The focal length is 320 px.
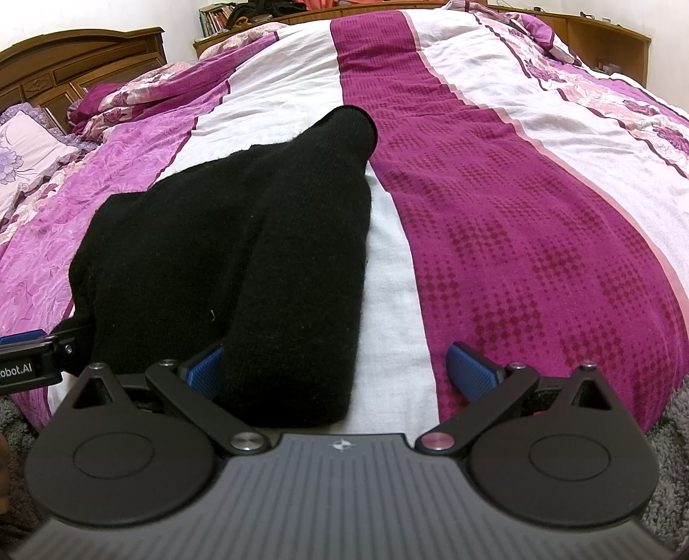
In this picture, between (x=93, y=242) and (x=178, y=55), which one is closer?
(x=93, y=242)

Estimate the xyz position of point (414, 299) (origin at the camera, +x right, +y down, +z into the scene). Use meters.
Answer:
(0.037, 0.016, 0.169)

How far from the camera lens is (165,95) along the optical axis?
2.530 feet

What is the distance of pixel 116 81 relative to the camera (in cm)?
112.3

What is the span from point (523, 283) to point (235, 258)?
0.509ft

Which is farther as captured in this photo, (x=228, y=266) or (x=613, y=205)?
(x=613, y=205)

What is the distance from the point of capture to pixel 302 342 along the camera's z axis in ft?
0.396

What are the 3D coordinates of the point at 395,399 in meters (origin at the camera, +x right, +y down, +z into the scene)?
(0.022, 0.057, 0.134)

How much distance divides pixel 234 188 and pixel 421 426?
0.543 feet

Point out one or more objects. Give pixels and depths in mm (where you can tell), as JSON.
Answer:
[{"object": "carved wooden headboard", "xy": [77, 65]}, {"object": "bedspread", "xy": [517, 216], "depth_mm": 200}, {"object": "garment", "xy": [224, 241], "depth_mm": 164}]

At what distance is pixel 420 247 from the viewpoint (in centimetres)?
19.3

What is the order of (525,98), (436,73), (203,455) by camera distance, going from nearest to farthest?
(203,455)
(525,98)
(436,73)

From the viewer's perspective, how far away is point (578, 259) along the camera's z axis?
16.4cm

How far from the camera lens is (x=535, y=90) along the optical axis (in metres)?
0.432

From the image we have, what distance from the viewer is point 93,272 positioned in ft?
0.553

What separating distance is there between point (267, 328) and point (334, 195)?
0.079m

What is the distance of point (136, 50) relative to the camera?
50.90 inches

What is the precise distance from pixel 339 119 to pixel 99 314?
20.7cm
